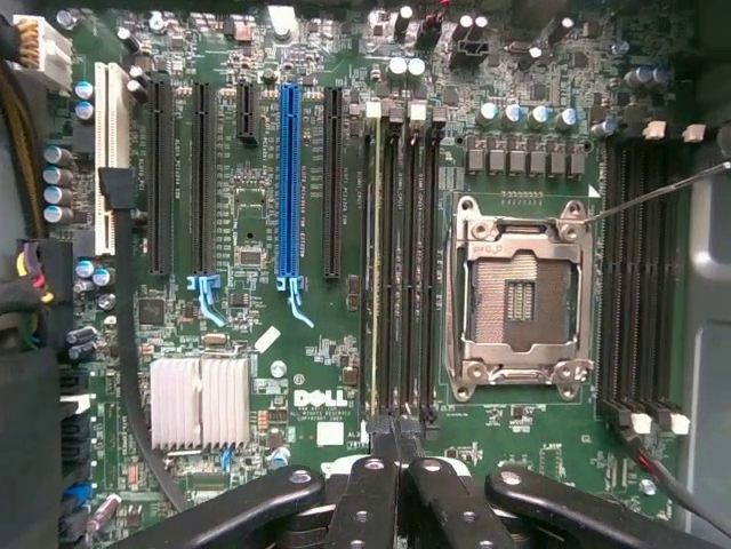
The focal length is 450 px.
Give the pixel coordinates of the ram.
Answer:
[376,264]

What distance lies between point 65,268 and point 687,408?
31.6 cm

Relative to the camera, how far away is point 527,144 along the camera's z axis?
0.225m

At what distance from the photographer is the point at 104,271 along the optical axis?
20.8 centimetres

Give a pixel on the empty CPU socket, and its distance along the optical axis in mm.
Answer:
(521,299), 227 mm

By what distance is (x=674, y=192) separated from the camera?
230 millimetres

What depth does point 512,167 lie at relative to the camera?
0.219m

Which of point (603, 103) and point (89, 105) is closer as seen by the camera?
point (89, 105)

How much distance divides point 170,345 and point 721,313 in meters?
0.268

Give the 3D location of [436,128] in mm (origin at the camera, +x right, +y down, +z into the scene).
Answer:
(34, -70, 209)

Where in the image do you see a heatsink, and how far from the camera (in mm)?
(200, 399), 213 mm

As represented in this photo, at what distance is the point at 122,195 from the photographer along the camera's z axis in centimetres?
19.5

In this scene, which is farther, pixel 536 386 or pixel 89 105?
pixel 536 386

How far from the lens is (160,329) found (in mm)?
218

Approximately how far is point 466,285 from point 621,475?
0.134 metres

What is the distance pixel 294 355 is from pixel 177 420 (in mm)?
62

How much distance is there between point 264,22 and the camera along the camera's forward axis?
0.707ft

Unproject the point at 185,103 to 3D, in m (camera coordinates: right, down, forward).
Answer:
(-0.086, -0.085, 0.214)

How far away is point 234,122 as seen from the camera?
0.710 ft
